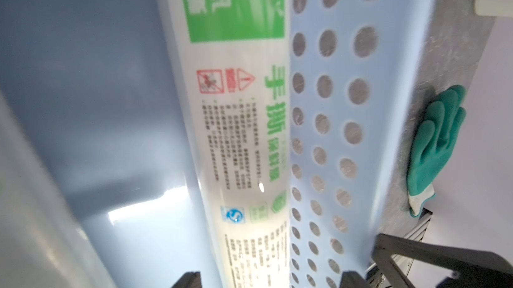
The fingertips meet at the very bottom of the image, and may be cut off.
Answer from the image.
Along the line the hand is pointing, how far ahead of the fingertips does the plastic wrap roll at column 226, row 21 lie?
1.1 cm
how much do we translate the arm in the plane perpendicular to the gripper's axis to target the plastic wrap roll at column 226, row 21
Left by 1.2 cm and up by 9.5 cm
